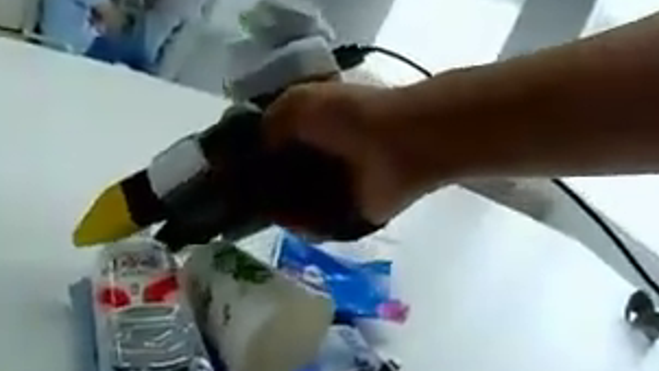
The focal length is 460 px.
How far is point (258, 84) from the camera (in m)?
0.249
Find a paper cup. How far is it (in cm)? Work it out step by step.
Location: (265, 321)
Endpoints: (223, 362), (272, 270)
Size in pixels = sqrt((272 - 223)^2 + (362 - 270)^2) = 104 px
Physical size: about 5.8 cm
Depth = focal length * physical size / size in pixels = 460 * 5.8 / 104 = 25.7 cm
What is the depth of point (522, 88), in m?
0.187
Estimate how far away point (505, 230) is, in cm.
115.8
